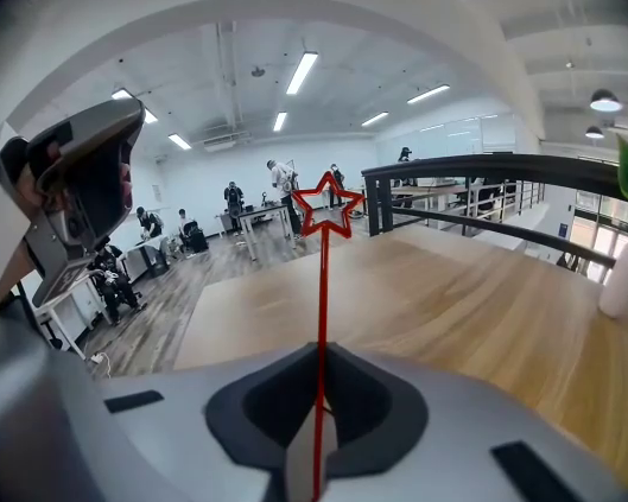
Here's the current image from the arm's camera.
How far is the surface at (280, 145) from me, looking through this camera?
=> ~5.59 meters.
How far is the surface at (208, 325) from me, looking through this camera?
=> ~0.33 meters.
How far is the surface at (291, 310) from me, looking through this camera?
=> ~0.35 meters.
How far is the surface at (242, 116) from me, looking through this camera?
=> ~4.41 meters.
How far is the surface at (361, 216) from me, looking through this camera?
=> ~4.49 meters.
How far is the surface at (284, 114) from me, looking through this camera?
=> ~3.76 meters.
Where along the depth axis is the surface at (457, 122), counting from the camera?
=> ~3.26 meters.
what is distance between the surface at (291, 310) and the surface at (361, 216)
=> ~4.45 meters.
